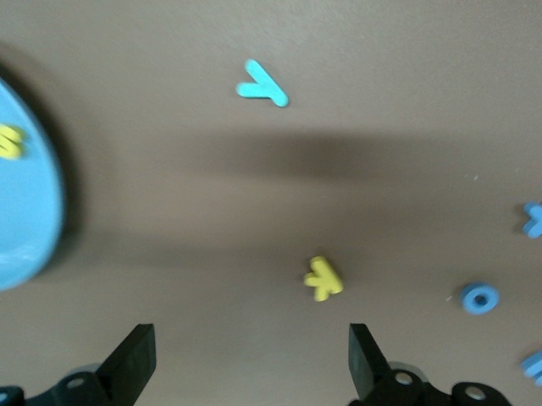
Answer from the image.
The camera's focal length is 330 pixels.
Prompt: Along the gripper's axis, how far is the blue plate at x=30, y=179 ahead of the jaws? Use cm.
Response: 8.8

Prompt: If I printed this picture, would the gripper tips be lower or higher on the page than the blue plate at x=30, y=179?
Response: lower

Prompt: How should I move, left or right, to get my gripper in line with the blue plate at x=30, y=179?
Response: left

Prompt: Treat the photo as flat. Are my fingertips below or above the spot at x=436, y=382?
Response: above

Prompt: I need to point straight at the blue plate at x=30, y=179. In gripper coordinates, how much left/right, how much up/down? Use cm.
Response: left: 17.3, then up: 7.5

